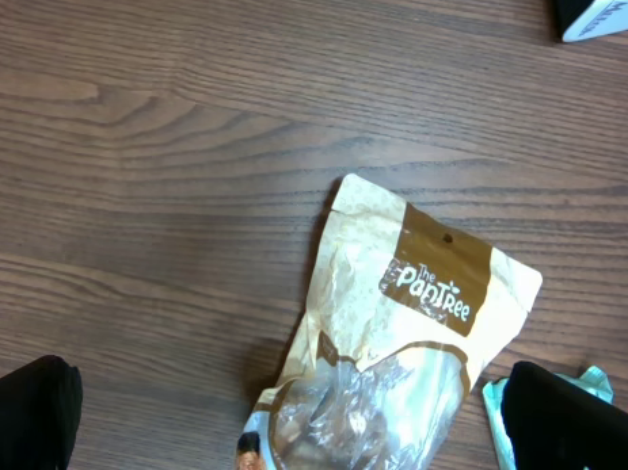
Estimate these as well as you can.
- Is the brown-and-cream snack bag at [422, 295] left or right of the gripper, and by how much?
(A) 3.2 inches to the left
(B) 3.2 inches to the right
- B
- Report the distance the brown-and-cream snack bag lies ahead of the fingertips along the gripper's heading.
(A) 2.0 inches
(B) 5.7 inches
(C) 3.4 inches
- B
